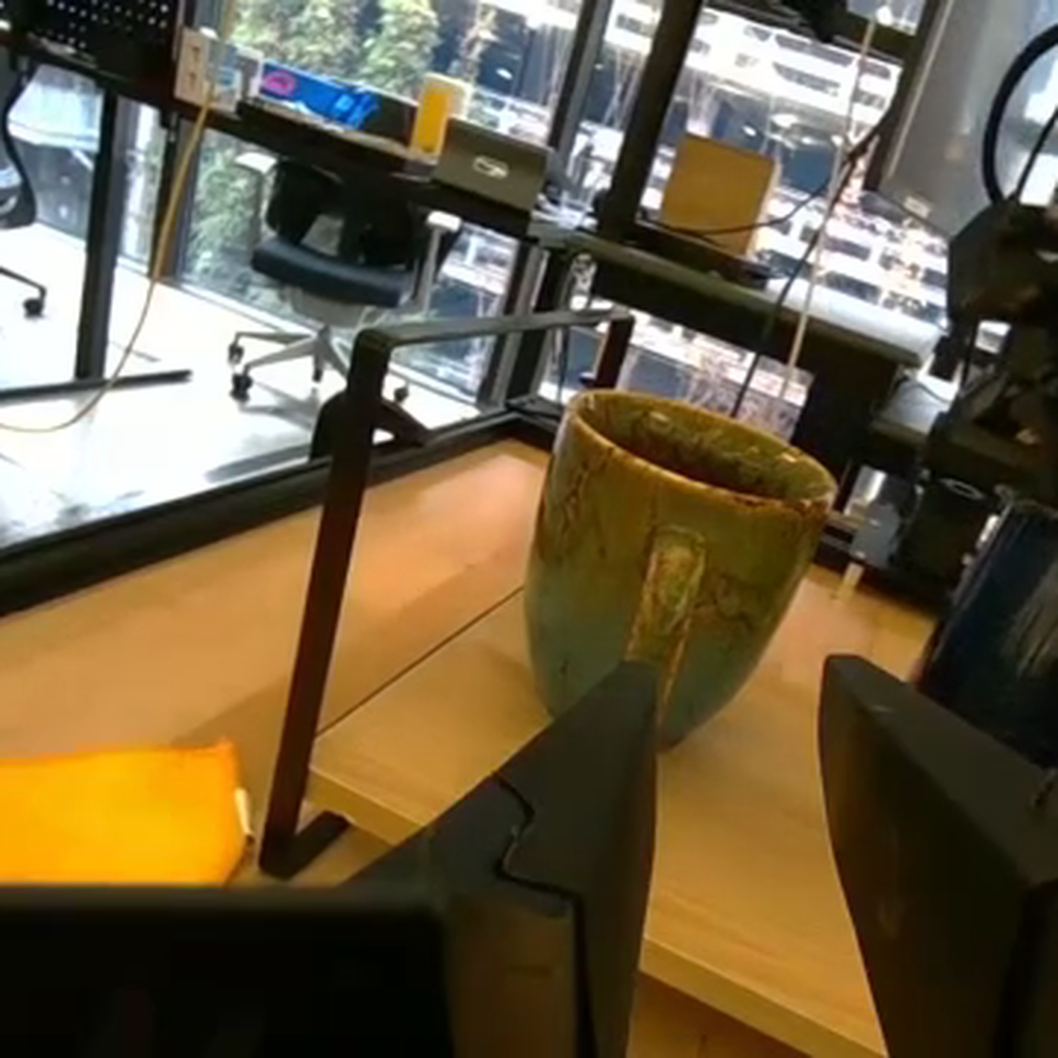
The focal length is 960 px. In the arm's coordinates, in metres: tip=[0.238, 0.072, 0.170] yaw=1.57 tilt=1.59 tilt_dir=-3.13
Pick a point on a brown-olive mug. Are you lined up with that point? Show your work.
Brown-olive mug: at (671, 559)
Going straight down, the gripper lands: below the image
Offset right in the image ≈ 0.011 m
Offset up in the image ≈ 0.178 m
Image right, in the arm's axes = (cos(yaw), sin(yaw)) = (cos(1.57), sin(1.57)) = (0.001, 1.000)
Image up, in the arm's axes = (-sin(yaw), cos(yaw)) = (-1.000, 0.001)
Move = offset right * image right + offset up * image up = 0.011 * (0.001, 1.000) + 0.178 * (-1.000, 0.001) = (-0.178, 0.011) m
Goal = tip + move = (0.238, 0.072) + (-0.178, 0.011) = (0.060, 0.083) m
Length of the move = sqrt((-0.178)^2 + 0.011^2) = 0.178 m
Lined up (within 0.02 m)? 0.178 >= 0.02, so no
